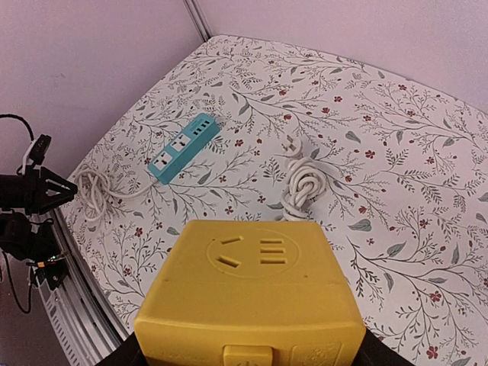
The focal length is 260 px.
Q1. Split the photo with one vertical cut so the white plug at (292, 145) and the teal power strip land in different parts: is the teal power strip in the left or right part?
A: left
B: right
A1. A

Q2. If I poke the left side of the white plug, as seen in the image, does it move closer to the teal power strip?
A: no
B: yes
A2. A

